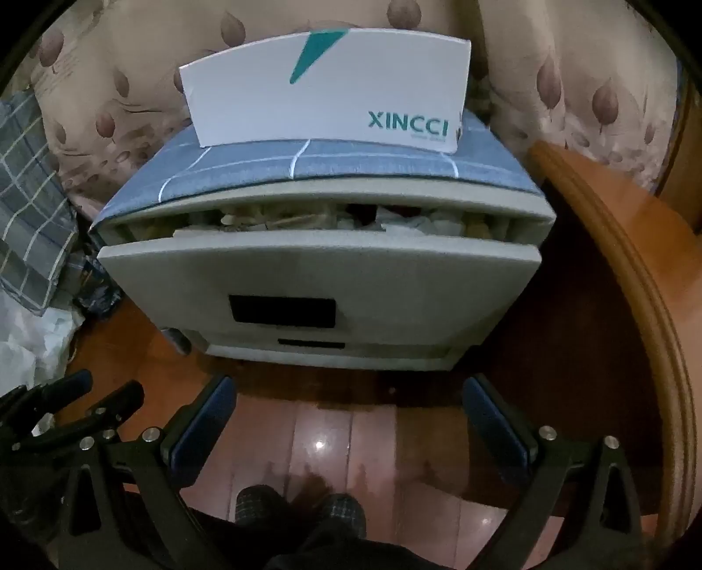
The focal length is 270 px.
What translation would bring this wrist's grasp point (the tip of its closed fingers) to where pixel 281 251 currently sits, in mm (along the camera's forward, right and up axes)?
(62, -50, 70)

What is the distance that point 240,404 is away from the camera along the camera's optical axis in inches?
20.93

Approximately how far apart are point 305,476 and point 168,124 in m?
0.817

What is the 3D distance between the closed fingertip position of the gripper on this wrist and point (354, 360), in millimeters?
348

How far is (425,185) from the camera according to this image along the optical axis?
0.615ft

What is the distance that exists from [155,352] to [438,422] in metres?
0.739

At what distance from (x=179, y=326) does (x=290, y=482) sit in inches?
14.51

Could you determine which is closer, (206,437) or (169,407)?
(206,437)

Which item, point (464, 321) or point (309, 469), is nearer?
point (464, 321)

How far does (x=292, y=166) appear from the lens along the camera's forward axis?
7.51 inches

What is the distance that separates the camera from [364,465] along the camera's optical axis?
1.502 ft

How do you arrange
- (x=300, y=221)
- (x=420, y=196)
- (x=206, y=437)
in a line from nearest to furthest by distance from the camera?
(x=206, y=437) → (x=420, y=196) → (x=300, y=221)

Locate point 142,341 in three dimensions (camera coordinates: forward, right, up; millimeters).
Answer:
(623, -613, -132)

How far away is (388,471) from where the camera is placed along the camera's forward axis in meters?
0.448

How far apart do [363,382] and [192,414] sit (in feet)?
1.684

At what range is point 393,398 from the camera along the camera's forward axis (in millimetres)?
537

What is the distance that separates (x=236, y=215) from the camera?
26.1 centimetres

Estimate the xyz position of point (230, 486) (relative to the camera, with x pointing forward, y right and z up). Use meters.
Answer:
(0.422, -0.248, -0.397)

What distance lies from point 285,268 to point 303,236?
0.031 meters

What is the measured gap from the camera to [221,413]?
0.298ft

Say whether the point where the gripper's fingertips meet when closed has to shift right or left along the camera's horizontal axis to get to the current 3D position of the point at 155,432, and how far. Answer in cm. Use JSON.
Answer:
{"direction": "left", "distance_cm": 6.4}

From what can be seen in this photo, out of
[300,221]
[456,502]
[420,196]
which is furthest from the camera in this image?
[456,502]

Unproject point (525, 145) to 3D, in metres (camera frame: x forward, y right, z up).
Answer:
(0.313, 0.281, 0.242)

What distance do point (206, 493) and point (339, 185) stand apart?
0.625 m

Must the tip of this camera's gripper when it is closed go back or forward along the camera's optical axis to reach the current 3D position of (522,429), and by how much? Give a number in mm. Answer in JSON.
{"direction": "back", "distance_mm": 62}

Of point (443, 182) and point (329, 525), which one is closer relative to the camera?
point (443, 182)

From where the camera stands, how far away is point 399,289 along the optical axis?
0.217 meters
